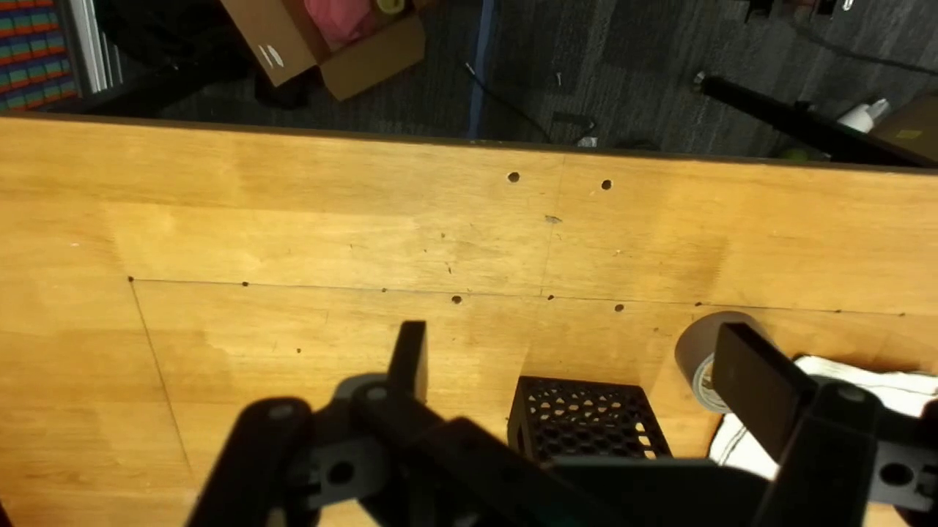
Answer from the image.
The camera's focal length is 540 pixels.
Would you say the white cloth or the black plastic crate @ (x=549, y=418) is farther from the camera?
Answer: The white cloth
